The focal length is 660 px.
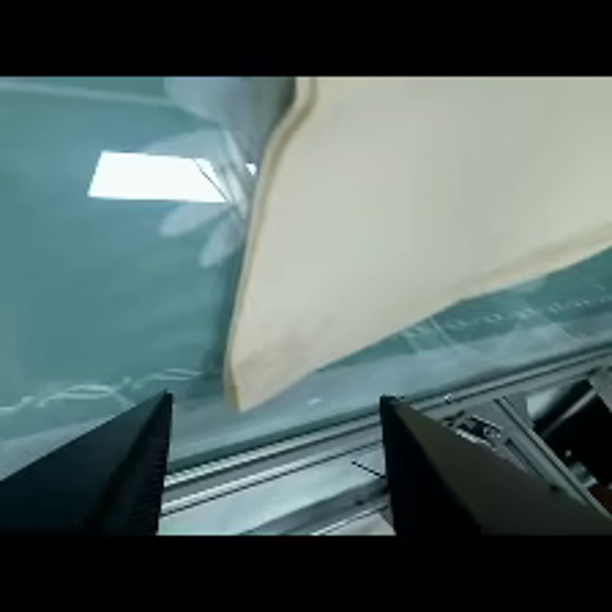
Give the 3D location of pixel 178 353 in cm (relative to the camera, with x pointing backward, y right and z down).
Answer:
(-24.6, -4.0, 1.4)

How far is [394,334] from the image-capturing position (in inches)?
13.08

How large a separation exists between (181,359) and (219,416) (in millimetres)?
58

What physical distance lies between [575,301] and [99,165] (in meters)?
0.362

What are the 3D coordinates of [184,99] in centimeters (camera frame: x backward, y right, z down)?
(-16.9, -2.6, -5.6)

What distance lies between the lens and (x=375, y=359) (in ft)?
1.115

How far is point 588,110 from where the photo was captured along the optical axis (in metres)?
0.270

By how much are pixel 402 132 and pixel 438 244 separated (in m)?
0.080

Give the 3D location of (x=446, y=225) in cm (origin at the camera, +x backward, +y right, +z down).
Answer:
(-27.8, 6.8, -3.9)

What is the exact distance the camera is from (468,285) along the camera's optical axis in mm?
333

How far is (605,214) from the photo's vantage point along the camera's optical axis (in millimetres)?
358

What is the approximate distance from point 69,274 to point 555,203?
0.771 feet

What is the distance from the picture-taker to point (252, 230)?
8.49 inches

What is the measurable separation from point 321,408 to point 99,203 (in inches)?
7.96

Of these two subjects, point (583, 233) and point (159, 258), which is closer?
point (159, 258)

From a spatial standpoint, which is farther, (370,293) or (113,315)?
(370,293)

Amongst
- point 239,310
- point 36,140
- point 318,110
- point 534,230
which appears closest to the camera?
point 36,140

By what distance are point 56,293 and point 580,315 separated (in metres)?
0.388

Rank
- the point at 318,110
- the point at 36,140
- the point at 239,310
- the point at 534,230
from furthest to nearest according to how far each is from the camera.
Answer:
the point at 534,230
the point at 239,310
the point at 318,110
the point at 36,140

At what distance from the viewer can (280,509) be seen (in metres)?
0.429

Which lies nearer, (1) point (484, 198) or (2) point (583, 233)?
(1) point (484, 198)

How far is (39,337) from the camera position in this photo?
0.203 m

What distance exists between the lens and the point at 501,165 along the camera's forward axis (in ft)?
0.872
